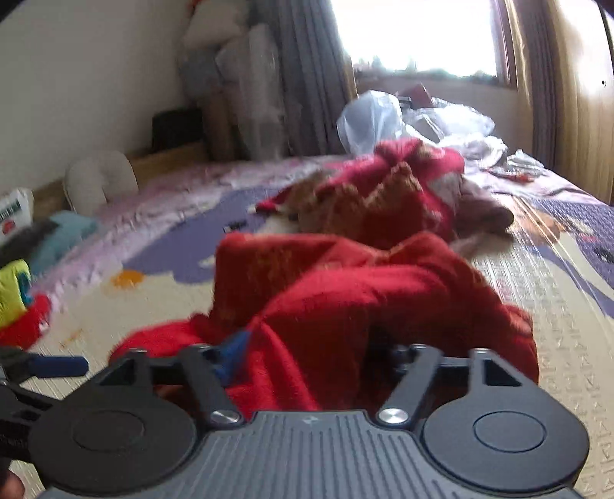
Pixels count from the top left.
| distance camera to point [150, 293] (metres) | 0.372 |
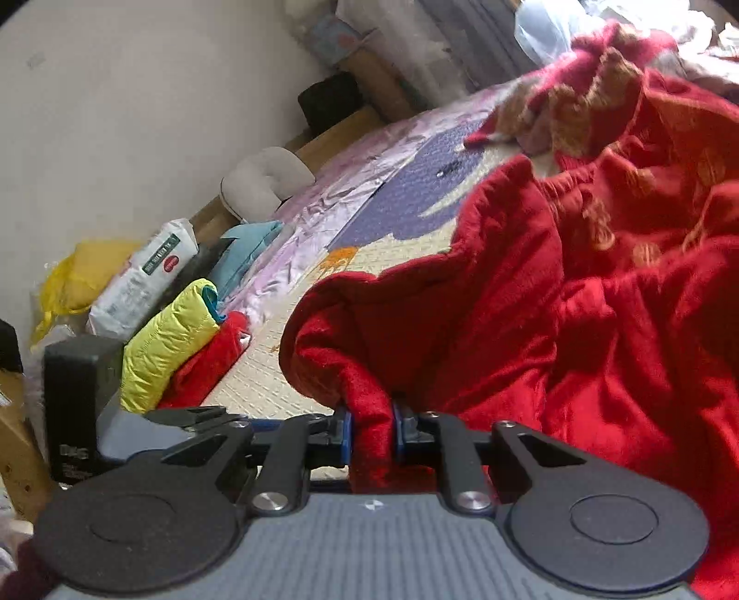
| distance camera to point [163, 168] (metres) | 1.203 |
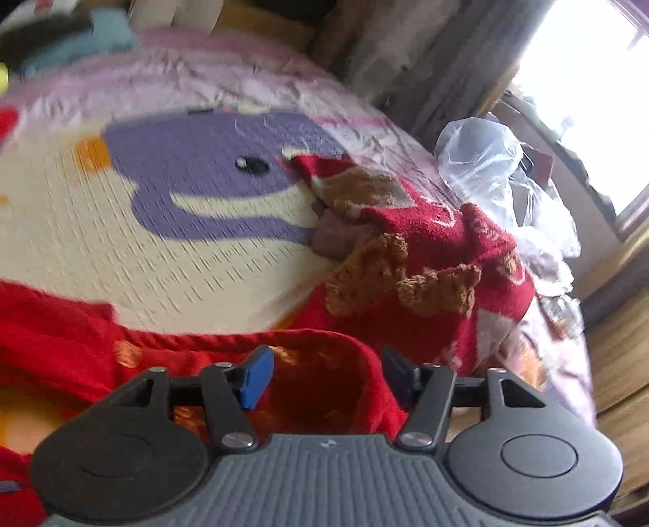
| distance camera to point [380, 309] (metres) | 0.311 |
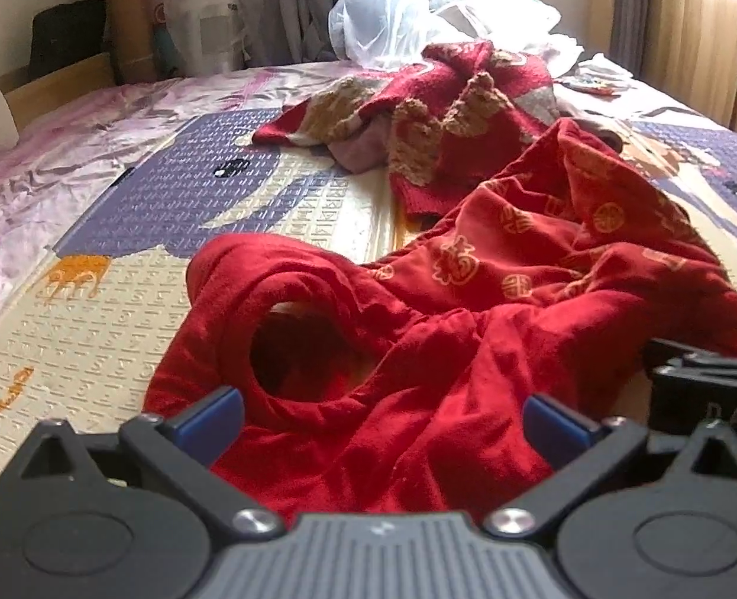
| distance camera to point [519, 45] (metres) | 1.140 |
